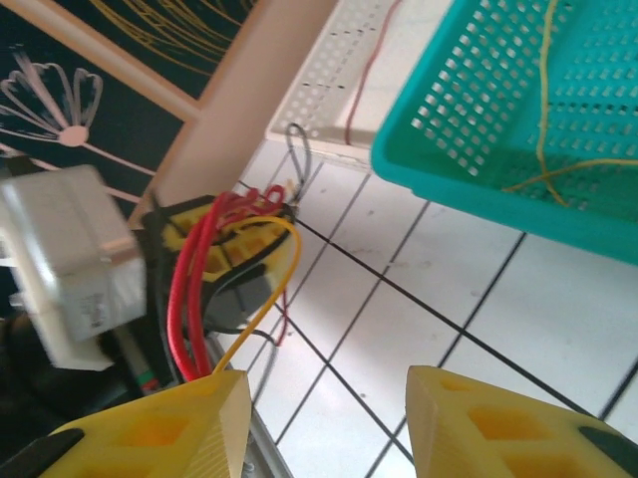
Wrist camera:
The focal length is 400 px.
[request] gripper axis vs the teal basket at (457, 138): inside 5 cm?
[reply] nope
[request] Determine the axial distance between the fingertips and the teal basket.
[reply] 25.8 cm
